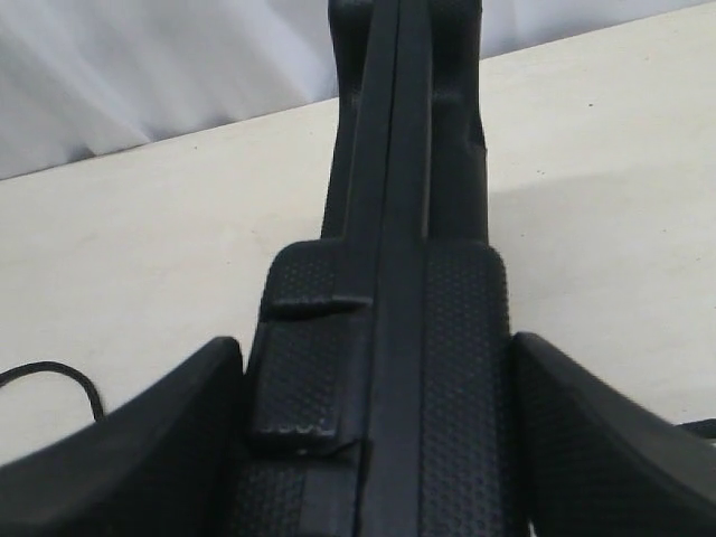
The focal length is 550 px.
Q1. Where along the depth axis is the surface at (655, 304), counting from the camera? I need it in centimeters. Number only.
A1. 32.8

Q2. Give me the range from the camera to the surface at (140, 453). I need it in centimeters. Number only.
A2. 7.0

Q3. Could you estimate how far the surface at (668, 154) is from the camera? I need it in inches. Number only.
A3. 15.3

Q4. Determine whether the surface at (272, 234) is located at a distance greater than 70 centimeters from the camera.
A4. no

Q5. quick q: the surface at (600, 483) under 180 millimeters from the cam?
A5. yes

